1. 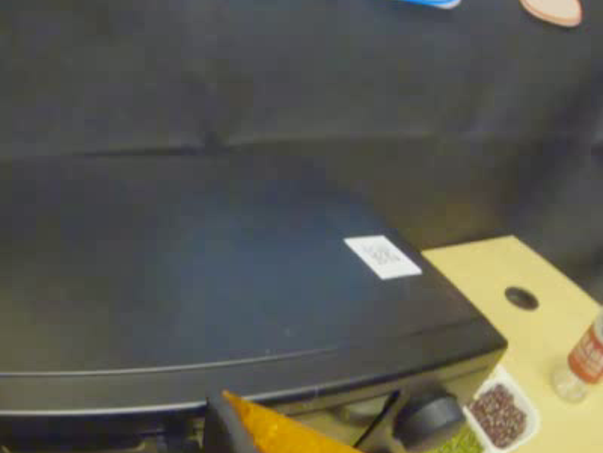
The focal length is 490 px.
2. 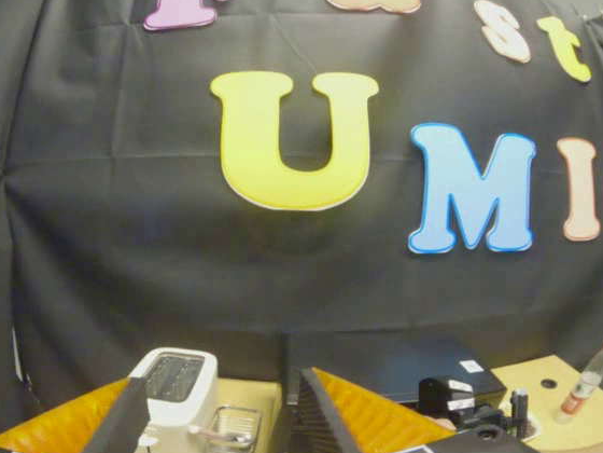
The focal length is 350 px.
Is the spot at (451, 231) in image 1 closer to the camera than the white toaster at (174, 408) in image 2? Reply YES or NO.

NO

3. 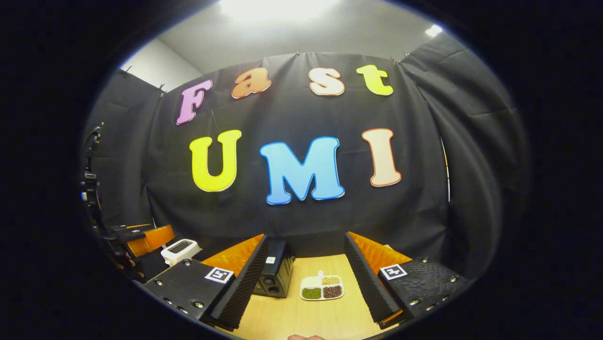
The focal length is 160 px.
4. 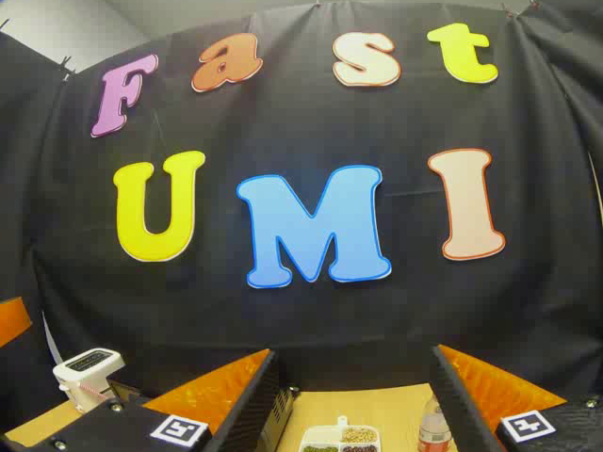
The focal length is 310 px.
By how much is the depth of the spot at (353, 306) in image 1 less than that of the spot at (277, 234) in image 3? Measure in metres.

0.402 meters

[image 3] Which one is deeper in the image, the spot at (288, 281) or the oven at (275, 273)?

the spot at (288, 281)

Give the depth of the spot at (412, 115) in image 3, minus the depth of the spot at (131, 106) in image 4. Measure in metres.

-0.207 meters

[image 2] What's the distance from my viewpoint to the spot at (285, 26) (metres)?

0.671 meters

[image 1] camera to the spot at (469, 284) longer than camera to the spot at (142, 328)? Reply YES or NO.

YES

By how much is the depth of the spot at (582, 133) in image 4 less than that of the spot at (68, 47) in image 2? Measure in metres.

0.092 meters

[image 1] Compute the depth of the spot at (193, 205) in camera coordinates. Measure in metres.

0.287 meters

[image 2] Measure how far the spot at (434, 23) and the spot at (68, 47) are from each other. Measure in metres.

0.934 meters

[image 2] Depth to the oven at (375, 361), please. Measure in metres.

0.518 meters

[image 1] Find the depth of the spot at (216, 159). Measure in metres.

0.368 meters

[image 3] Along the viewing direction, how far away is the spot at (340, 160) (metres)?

0.610 meters

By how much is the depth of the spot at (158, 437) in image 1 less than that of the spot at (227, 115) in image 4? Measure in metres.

0.582 meters

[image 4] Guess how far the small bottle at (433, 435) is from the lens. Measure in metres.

0.327 meters

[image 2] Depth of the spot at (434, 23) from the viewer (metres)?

0.691 meters

